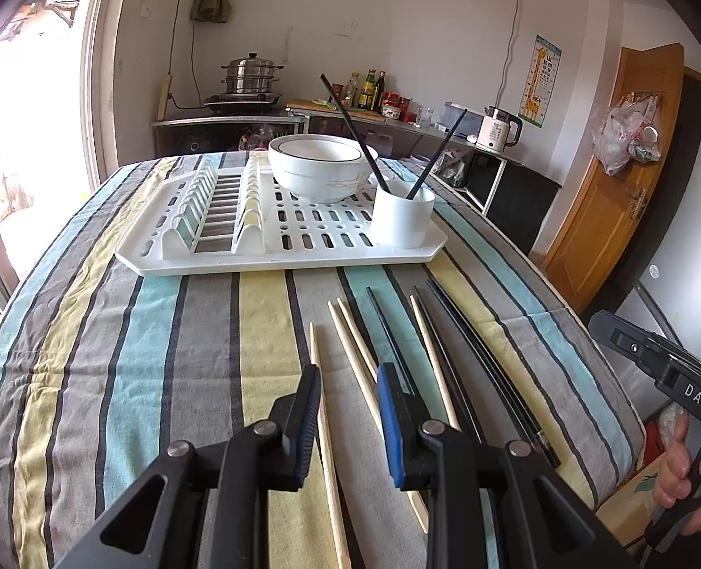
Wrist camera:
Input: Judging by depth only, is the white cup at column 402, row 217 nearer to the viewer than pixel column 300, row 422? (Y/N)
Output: N
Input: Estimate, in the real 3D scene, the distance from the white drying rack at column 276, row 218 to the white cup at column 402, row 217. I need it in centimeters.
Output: It's about 15.3 centimeters.
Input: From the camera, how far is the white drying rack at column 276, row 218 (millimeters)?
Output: 345 millimeters, roughly.
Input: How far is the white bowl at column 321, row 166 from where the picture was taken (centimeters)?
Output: 32.6 centimeters.
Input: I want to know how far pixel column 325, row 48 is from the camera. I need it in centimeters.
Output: The depth is 121.0 centimeters.
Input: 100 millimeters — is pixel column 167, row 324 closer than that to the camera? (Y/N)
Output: N
